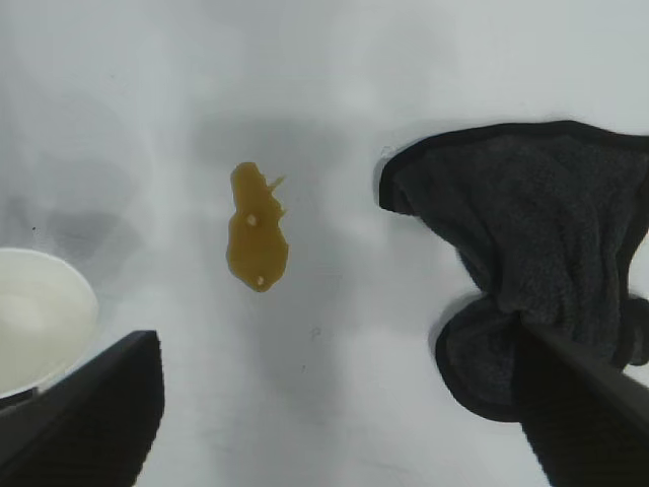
Input: The spot at <521, 181> is how far from the camera?
Output: 10.2 inches
Input: How far away does the spot at <377, 136> sit from the point where this was shot?
Output: 11.7 inches
Input: Could you tell me how far apart the spot at <414, 383> and the spot at <233, 205> really are?
Output: 5.9 inches
Input: Camera-to-spot at <537, 172> range?
Output: 10.1 inches
Input: Quick one: depth of the spot at <229, 299>?
Output: 12.7 inches
Input: Quick sanity check: the spot at <233, 205> more than 10 inches out from the camera? Return a boolean.
Output: true
Input: From this vantage point, how far off is the spot at <137, 152>?
Output: 13.9 inches
